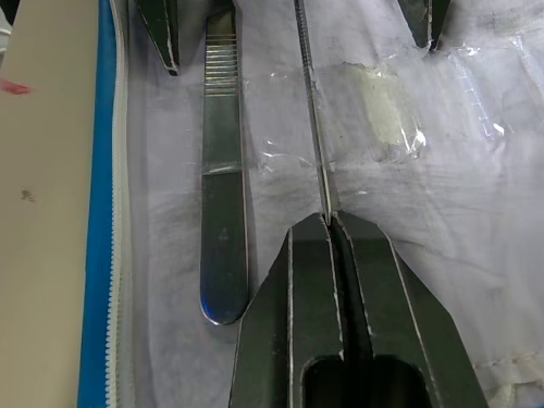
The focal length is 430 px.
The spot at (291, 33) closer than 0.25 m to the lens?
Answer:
yes
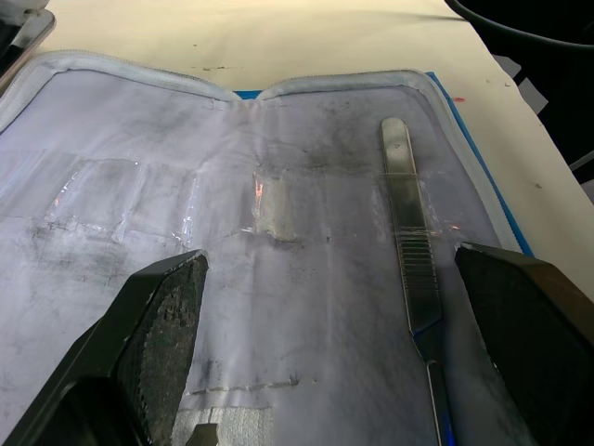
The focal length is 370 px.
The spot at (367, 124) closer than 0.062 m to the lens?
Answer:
no
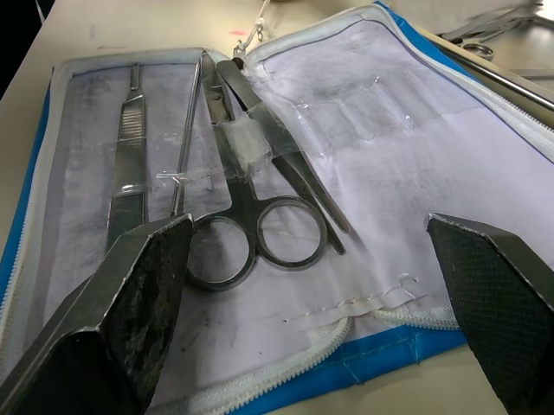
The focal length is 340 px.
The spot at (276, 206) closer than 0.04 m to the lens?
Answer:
no
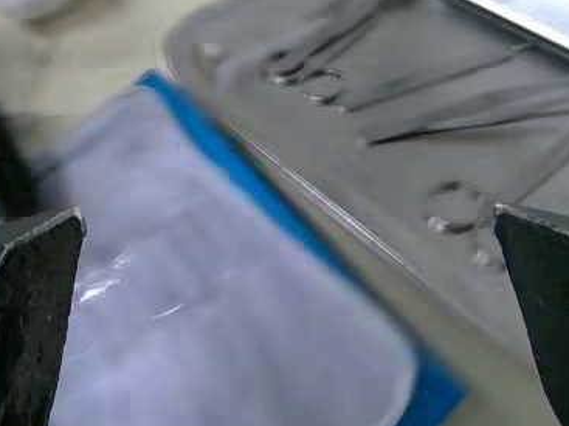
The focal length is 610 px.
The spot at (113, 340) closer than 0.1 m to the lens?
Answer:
no
